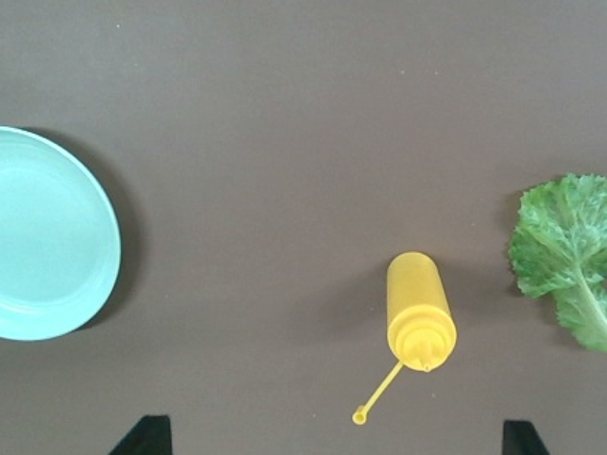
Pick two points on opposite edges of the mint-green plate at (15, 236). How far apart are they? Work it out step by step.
True size ≈ 19.8 cm
Edges: (15, 128), (15, 339)
Size in the image = 339 − 128 = 211 px
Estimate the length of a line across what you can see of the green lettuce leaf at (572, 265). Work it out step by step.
True size ≈ 14.0 cm
Edges: (570, 329), (576, 177)
Size in the image = √((576 − 570)² + (329 − 177)²) = 152 px
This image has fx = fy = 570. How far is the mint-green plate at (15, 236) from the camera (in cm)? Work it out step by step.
Distance = focal length × true size / size in the image = 570 × 19.8 / 211 = 53.5 cm
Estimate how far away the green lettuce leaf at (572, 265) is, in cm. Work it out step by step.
Distance = focal length × true size / size in the image = 570 × 14.0 / 152 = 52.5 cm
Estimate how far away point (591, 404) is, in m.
0.56
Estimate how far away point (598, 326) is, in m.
0.50
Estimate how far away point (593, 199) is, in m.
0.50
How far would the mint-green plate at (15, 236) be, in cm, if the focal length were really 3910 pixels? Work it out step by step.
Distance = focal length × true size / size in the image = 3910 × 19.8 / 211 = 366.9 cm
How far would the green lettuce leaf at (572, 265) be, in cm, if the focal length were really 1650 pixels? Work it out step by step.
Distance = focal length × true size / size in the image = 1650 × 14.0 / 152 = 152.0 cm
